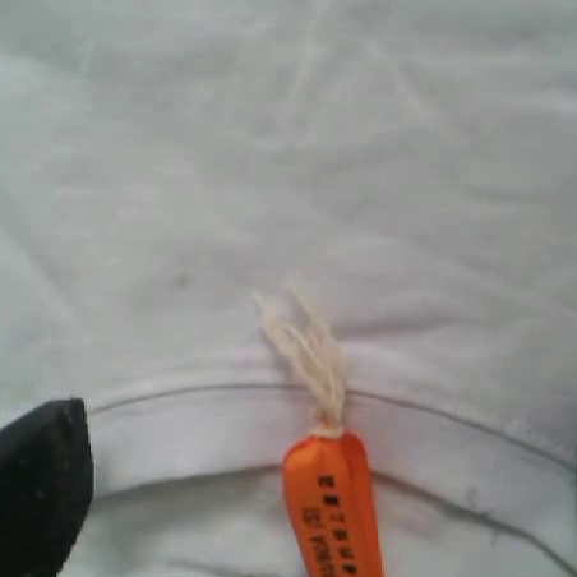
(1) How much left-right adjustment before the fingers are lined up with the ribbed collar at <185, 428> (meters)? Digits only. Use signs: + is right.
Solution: -0.034
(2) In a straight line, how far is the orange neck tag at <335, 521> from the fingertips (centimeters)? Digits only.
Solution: 1.5
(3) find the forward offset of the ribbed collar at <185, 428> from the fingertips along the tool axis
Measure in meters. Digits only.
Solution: 0.016
